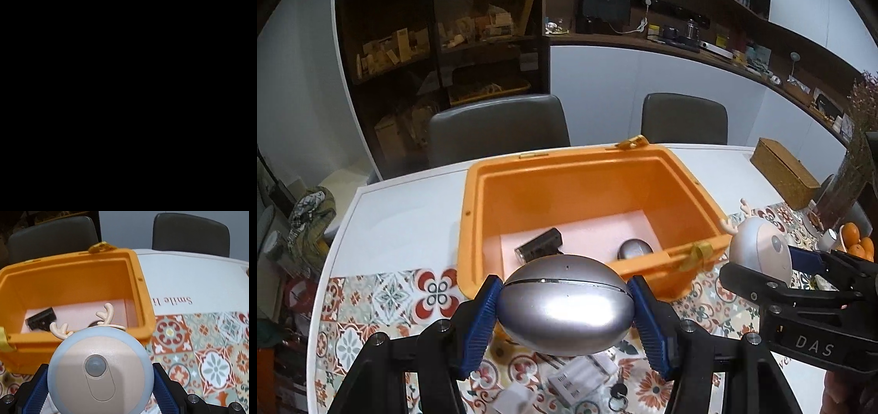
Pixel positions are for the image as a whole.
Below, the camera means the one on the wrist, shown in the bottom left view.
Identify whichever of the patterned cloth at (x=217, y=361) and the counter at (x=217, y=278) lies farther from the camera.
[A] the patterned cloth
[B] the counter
[B] the counter

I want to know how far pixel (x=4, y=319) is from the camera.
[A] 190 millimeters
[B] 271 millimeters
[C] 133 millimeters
[B] 271 millimeters

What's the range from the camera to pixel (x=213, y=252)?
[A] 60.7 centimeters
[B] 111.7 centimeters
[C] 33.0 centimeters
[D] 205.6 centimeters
[A] 60.7 centimeters

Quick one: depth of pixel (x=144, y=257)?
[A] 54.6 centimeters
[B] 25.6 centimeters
[A] 54.6 centimeters

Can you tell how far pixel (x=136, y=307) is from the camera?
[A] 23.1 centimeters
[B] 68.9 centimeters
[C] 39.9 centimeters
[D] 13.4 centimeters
[A] 23.1 centimeters

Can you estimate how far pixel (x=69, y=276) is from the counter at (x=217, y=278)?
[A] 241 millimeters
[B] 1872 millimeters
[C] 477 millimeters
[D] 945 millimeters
[C] 477 millimeters

